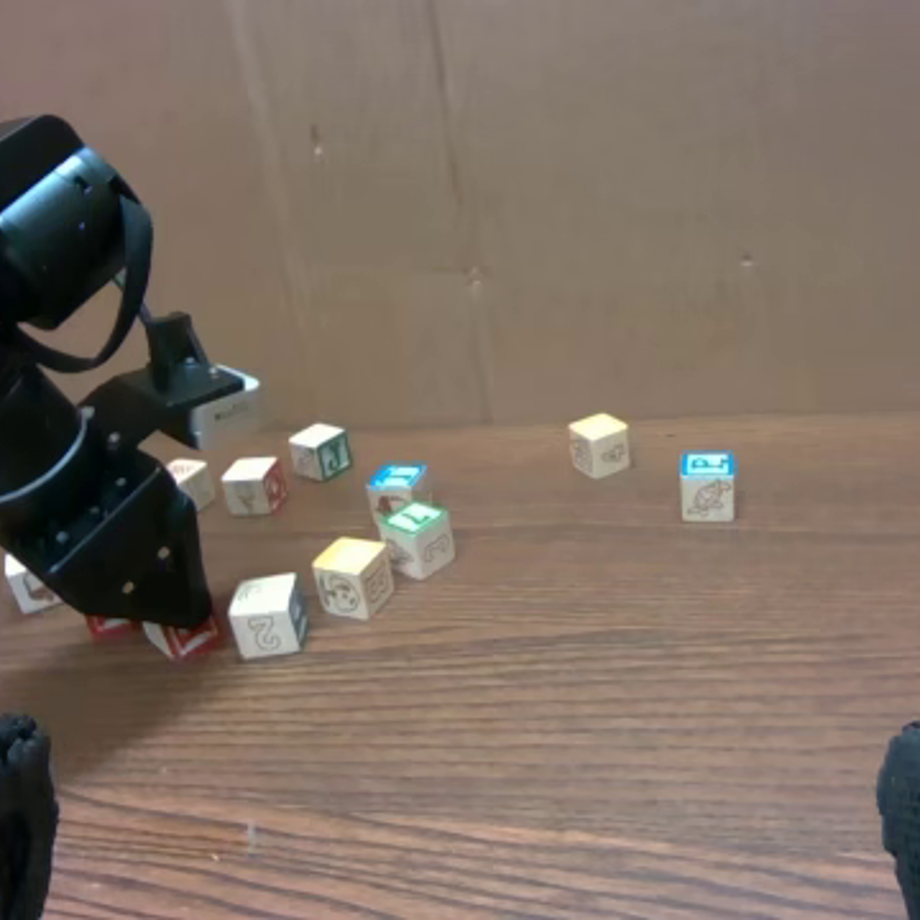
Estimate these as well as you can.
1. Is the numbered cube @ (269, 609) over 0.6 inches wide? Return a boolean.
True
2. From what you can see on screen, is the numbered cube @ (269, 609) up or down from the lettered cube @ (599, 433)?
Down.
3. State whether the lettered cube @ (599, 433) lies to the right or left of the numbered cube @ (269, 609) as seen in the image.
Right.
